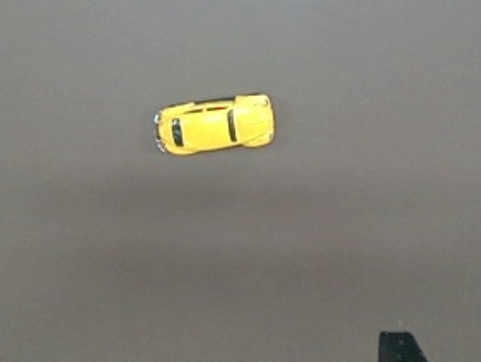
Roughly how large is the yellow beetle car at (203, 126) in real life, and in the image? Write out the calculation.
Physical span ≈ 10.7 cm
Edge pixels: (156, 132), (273, 118)
Span in the image = sqrt((273 - 156)^2 + (132 - 118)^2) = 118 px
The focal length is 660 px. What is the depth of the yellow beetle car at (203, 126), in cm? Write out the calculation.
Depth = focal length * physical span / span in the image = 660 * 10.7 / 118 = 59.8 cm
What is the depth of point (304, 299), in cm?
64.0
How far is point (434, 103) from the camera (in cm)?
61.5
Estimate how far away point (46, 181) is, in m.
0.635
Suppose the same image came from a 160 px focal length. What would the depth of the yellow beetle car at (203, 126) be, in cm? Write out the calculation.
Depth = focal length * physical span / span in the image = 160 * 10.7 / 118 = 14.5 cm
